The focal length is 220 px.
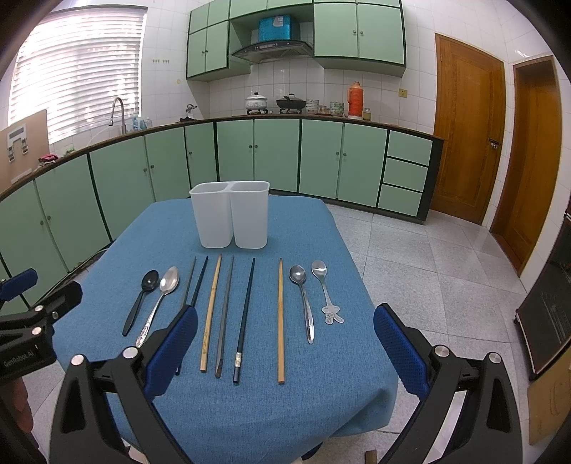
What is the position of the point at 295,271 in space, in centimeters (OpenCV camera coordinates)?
(1.6, 4.6, 36.8)

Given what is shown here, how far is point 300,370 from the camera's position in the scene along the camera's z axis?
0.228 meters

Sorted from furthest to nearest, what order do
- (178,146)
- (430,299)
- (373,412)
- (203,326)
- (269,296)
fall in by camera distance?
1. (178,146)
2. (430,299)
3. (269,296)
4. (203,326)
5. (373,412)

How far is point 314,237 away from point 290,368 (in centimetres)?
29.8

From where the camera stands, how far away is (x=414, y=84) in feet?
4.680

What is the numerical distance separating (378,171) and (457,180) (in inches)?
42.26

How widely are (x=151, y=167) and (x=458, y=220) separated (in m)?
2.966

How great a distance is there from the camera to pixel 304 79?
183.2cm

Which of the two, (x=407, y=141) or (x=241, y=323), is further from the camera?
(x=407, y=141)

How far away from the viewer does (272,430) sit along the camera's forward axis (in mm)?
164

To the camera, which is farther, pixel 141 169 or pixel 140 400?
pixel 141 169

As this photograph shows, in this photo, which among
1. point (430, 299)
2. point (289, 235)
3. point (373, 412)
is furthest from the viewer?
point (430, 299)

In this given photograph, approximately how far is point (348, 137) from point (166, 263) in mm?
1630

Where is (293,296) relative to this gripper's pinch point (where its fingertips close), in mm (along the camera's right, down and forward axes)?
(10, 43, 202)

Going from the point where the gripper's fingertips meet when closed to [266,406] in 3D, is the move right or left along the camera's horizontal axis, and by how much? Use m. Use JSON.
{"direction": "left", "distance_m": 0.021}

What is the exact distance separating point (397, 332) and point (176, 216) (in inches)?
23.94

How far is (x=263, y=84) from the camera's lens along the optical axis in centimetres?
201.1

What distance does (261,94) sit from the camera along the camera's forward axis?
2.082 metres

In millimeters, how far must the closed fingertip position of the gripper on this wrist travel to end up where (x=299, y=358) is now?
153

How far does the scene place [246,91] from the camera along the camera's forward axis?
2118 millimetres

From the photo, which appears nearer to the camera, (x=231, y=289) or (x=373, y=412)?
(x=373, y=412)

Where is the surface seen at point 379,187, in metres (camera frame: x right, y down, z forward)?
(0.773, -0.467, 1.649)

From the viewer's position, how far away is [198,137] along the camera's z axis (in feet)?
5.900

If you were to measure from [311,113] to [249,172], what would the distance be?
0.825m

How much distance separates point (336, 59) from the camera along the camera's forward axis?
4.318 ft

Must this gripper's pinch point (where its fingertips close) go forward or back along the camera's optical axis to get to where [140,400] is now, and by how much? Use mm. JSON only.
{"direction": "back", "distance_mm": 88}

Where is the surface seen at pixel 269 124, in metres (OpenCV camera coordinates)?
(-0.139, -1.060, 1.741)
